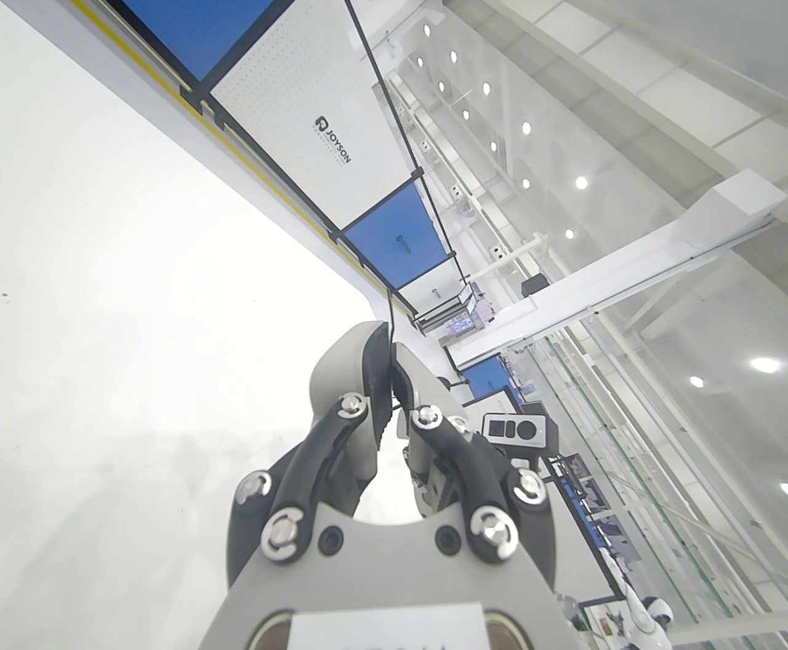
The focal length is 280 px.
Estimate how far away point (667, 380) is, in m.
3.91
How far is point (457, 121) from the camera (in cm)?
543.0
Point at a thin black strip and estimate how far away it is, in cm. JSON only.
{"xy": [417, 172], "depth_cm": 239.5}
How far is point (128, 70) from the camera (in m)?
1.23
